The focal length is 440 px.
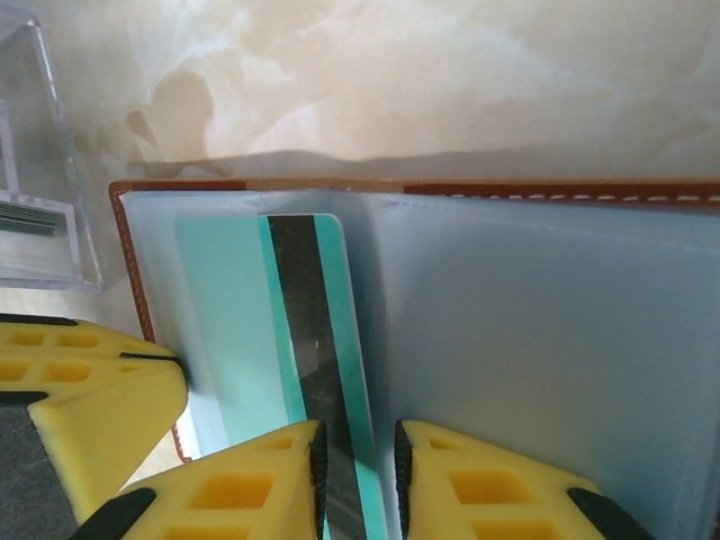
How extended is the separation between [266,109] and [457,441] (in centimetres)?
7.9

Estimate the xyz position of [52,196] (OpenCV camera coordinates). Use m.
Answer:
(-0.116, -0.030, 0.165)

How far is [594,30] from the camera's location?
6.1 cm

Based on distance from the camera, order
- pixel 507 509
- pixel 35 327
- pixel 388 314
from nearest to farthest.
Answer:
pixel 507 509 → pixel 388 314 → pixel 35 327

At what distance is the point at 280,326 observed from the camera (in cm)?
9.3

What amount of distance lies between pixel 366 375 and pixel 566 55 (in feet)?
0.220

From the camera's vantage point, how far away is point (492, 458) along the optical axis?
7.2 centimetres

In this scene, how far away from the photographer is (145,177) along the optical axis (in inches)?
5.22

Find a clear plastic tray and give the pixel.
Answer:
(39, 169)

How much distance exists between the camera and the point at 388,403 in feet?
0.301

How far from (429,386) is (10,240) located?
173mm

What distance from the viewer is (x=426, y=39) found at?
7.4 centimetres

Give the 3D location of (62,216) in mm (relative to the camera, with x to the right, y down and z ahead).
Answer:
(-109, -21, 160)

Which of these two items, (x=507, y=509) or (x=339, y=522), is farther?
(x=339, y=522)

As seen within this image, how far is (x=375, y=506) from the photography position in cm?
9.5

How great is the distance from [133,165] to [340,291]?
0.298 feet

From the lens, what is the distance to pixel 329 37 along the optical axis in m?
0.085

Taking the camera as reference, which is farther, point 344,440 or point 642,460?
point 344,440
